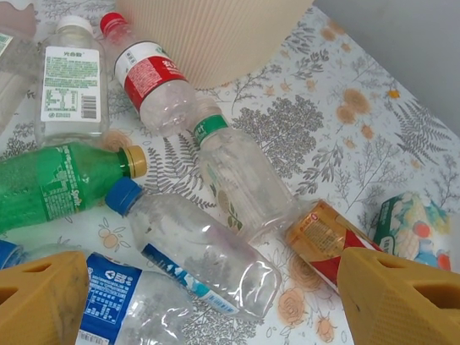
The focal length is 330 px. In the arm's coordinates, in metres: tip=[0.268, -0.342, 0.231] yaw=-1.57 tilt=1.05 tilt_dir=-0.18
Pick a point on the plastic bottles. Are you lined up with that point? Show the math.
Plastic bottles: at (193, 248)
Spot straight below the gripper: (143, 319)
Offset right in the picture ≈ 0.035 m
Offset up in the picture ≈ 0.053 m
Picture right, in the arm's axes = (cos(yaw), sin(yaw)) = (cos(-1.57), sin(-1.57)) = (0.001, -1.000)
Picture up, in the arm's axes = (-sin(yaw), cos(yaw)) = (1.000, 0.001)
Move = offset right * picture right + offset up * picture up = 0.035 * (0.001, -1.000) + 0.053 * (1.000, 0.001) = (0.053, -0.035) m
New position = tip + move = (0.268, -0.342) + (0.053, -0.035) = (0.321, -0.377) m
Length of the move = sqrt(0.053^2 + (-0.035)^2) = 0.064 m
Lined up (within 0.02 m)? 0.064 >= 0.02, so no
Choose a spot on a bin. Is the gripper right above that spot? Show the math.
Bin: at (218, 8)
Spot straight below the gripper: (143, 319)
Offset right in the picture ≈ 0.037 m
Offset up in the picture ≈ 0.260 m
Picture right, in the arm's axes = (cos(yaw), sin(yaw)) = (cos(-1.57), sin(-1.57)) = (0.001, -1.000)
Picture up, in the arm's axes = (-sin(yaw), cos(yaw)) = (1.000, 0.001)
Move = offset right * picture right + offset up * picture up = 0.037 * (0.001, -1.000) + 0.260 * (1.000, 0.001) = (0.260, -0.037) m
New position = tip + move = (0.268, -0.342) + (0.260, -0.037) = (0.528, -0.379) m
Length of the move = sqrt(0.260^2 + (-0.037)^2) = 0.263 m
Lined up (within 0.02 m)? 0.263 >= 0.02, so no
